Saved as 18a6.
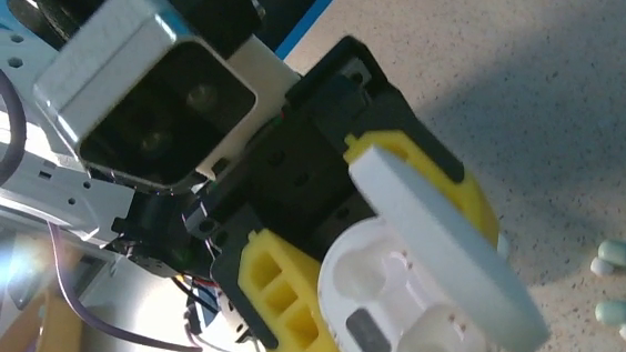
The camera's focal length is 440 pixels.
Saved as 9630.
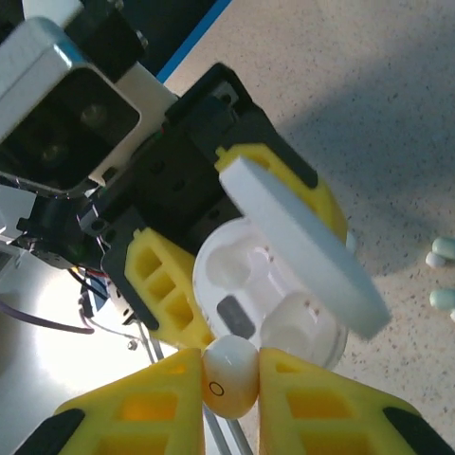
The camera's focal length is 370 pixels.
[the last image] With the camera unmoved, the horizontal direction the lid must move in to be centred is left.
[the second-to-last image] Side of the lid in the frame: right.
